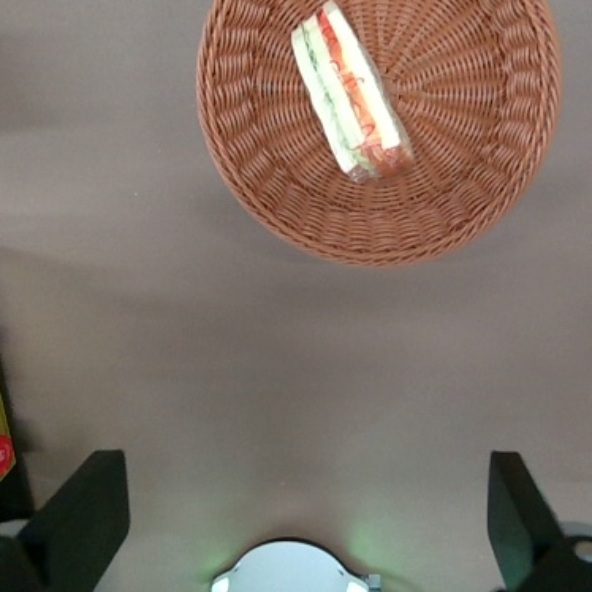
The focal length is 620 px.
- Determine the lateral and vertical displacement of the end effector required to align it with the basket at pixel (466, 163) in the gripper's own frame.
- right 0.111 meters, then up 0.077 meters
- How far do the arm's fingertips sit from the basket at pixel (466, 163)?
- 0.427 meters
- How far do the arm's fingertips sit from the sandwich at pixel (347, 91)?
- 0.343 meters
